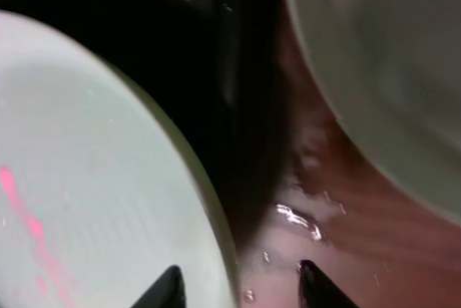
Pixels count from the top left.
Along the gripper's pointing direction, how far is the fingertip plane from the plate near (67, 203)?
=> The plate near (67, 203): 54 millimeters.
Is the gripper to the left of the plate near (67, 203) in the image?
=> no
